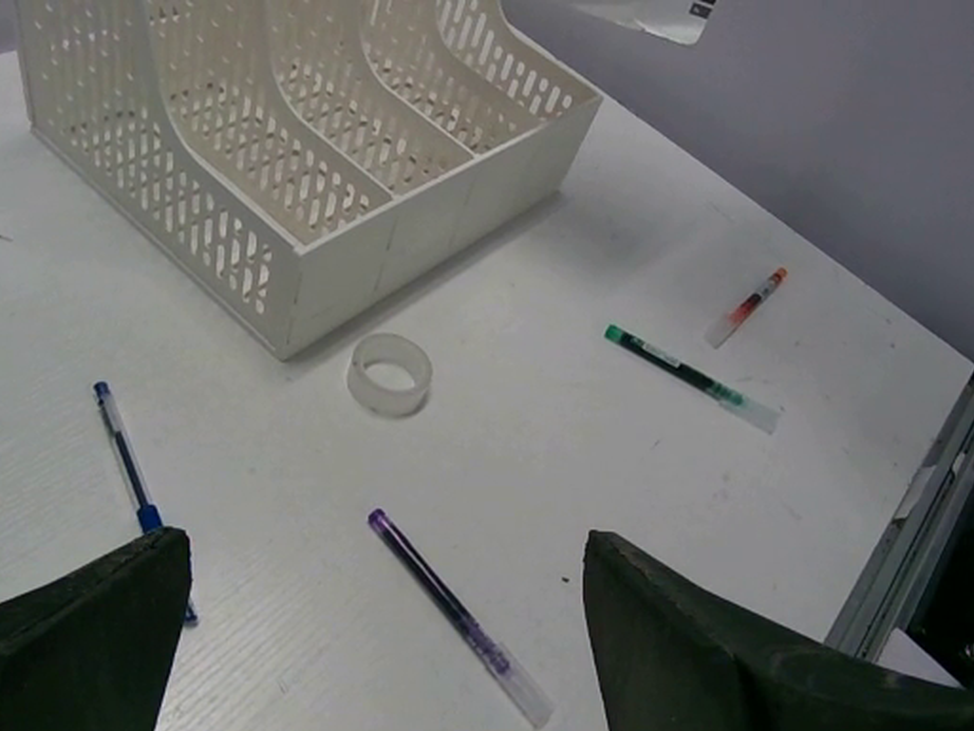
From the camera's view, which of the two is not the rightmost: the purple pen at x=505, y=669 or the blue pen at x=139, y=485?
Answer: The blue pen
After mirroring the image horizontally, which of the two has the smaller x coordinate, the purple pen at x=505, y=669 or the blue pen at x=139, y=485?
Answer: The purple pen
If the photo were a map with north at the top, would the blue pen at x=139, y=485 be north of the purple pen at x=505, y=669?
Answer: Yes
